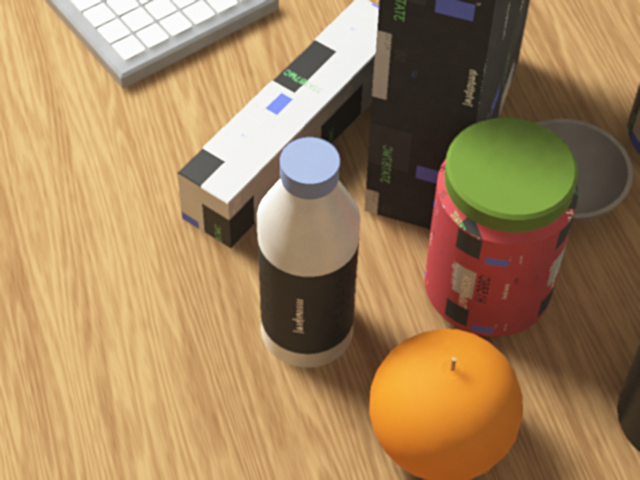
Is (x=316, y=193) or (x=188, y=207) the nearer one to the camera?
(x=316, y=193)

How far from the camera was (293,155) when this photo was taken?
695 millimetres

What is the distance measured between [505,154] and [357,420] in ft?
0.568

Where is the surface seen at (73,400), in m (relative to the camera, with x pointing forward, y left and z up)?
(0.789, 0.141, -0.092)

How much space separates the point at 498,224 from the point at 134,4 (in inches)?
13.89

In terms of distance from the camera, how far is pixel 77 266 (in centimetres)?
84.4

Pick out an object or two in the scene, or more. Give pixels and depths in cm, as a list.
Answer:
- bottle [308, 257]: 71.5 cm
- jar [500, 226]: 73.0 cm

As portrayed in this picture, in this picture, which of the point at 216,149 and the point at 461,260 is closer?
the point at 461,260

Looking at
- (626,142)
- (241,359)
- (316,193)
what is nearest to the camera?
(316,193)

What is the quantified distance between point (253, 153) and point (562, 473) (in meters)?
0.263

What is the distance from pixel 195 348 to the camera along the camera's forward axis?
81.1cm

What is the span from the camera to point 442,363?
71.8 centimetres

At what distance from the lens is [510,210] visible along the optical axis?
0.725 m

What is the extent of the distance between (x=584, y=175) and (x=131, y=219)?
0.956 ft

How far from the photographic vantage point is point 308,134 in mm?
863

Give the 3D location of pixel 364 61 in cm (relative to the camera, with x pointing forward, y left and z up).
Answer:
(88.4, -2.9, 11.5)

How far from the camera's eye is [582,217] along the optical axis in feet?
2.758

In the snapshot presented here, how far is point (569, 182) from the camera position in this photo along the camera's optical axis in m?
0.737
